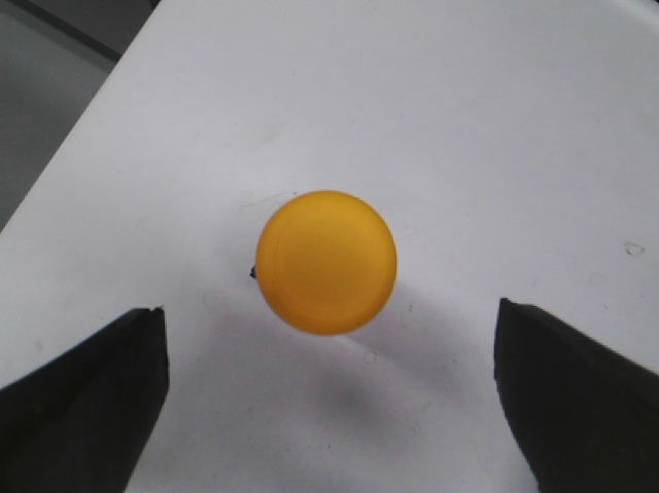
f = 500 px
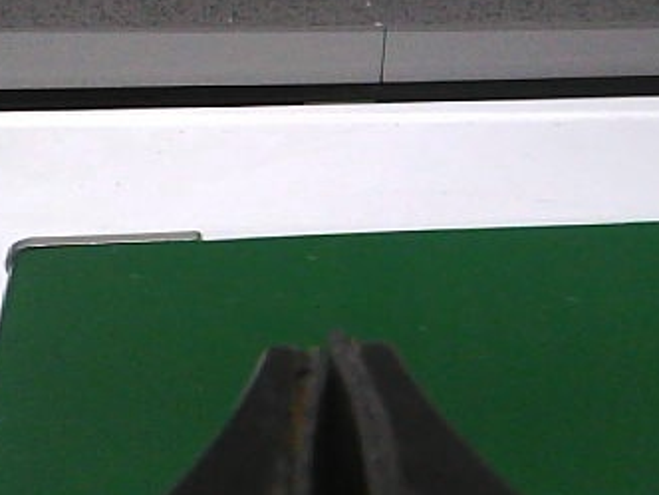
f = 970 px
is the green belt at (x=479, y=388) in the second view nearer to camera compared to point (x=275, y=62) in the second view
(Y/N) Y
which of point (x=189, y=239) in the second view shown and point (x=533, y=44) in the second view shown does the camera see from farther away point (x=533, y=44) in the second view shown
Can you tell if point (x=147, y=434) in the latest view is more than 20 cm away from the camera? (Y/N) Y
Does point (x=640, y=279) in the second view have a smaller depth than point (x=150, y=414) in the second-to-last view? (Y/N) N
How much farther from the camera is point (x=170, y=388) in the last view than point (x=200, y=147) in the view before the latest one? 14.5 cm
